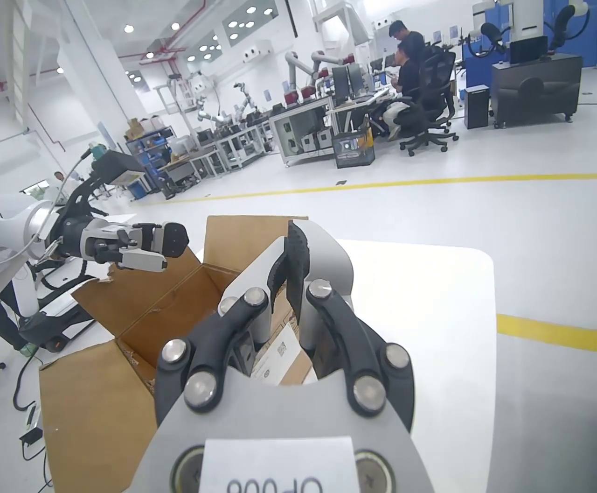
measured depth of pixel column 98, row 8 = 3.743 m.
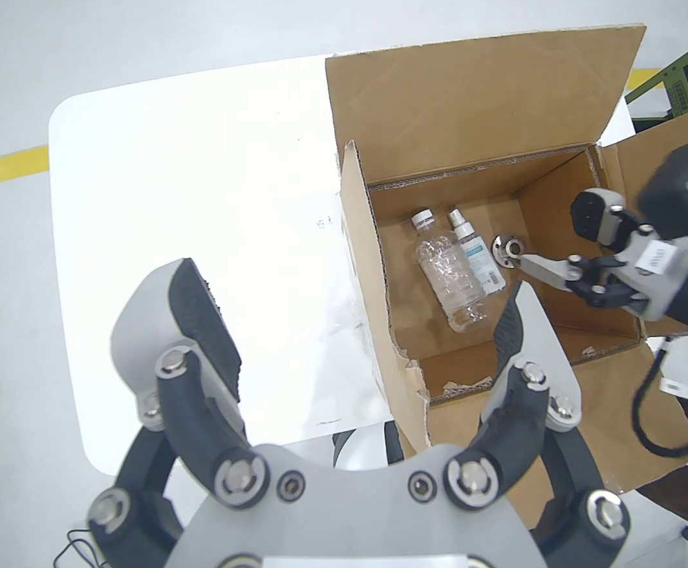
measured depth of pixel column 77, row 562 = 0.993 m.
